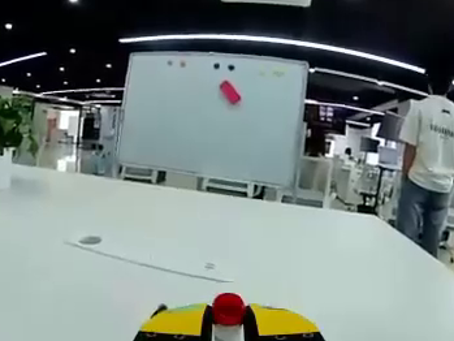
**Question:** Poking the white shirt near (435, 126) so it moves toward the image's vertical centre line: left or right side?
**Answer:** right

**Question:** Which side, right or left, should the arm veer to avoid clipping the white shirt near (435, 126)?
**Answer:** left

